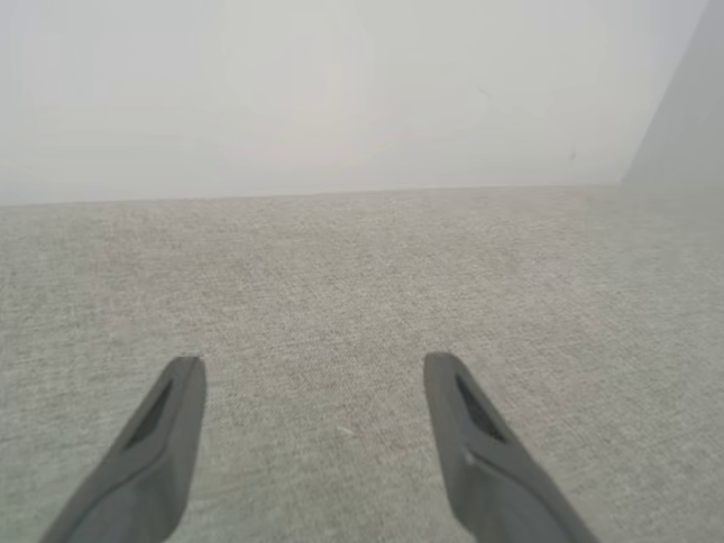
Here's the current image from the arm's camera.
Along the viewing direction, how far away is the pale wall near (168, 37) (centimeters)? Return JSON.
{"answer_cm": 36.6}

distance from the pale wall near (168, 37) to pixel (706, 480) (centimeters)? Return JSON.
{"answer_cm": 37.7}

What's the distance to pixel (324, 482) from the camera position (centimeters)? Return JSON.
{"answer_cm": 13.8}

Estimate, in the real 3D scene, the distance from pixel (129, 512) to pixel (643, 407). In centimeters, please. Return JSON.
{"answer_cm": 15.8}

